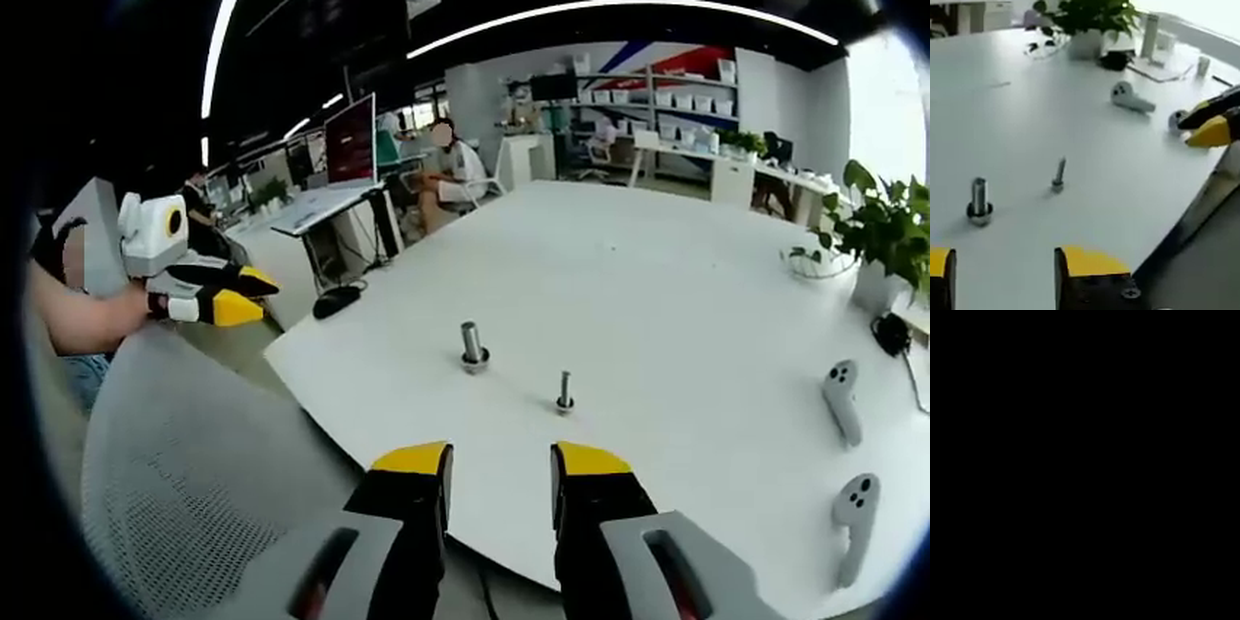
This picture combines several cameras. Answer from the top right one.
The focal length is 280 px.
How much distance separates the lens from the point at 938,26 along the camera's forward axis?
11.394 feet

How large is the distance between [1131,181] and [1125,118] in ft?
0.814

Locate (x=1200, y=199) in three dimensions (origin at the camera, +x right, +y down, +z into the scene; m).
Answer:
(0.247, 0.096, 0.557)

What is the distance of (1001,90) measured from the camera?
2.333 feet

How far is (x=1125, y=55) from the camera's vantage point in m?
1.040

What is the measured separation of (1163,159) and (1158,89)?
1.482ft

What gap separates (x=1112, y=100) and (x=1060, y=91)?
148 mm

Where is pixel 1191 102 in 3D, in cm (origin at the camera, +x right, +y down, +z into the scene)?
(37.8, -16.7, 92.7)

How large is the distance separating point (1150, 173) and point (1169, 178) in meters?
0.040

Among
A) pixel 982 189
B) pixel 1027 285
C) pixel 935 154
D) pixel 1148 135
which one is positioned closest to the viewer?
pixel 1027 285

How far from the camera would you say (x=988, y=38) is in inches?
46.39

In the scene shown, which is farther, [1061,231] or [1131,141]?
[1131,141]

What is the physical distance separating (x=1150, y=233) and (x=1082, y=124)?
1.018ft

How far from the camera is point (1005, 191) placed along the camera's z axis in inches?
16.40

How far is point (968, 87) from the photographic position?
0.693 meters

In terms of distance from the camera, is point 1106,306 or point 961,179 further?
point 961,179

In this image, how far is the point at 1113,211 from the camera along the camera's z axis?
0.433 meters

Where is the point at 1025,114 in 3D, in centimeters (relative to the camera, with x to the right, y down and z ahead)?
(-13.4, -9.2, 62.7)

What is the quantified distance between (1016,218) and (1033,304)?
0.434 ft

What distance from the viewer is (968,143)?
49.2cm

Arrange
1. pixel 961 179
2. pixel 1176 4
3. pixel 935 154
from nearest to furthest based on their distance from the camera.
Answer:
pixel 961 179 < pixel 935 154 < pixel 1176 4

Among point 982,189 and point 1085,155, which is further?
point 1085,155

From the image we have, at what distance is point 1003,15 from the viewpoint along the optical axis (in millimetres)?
3059
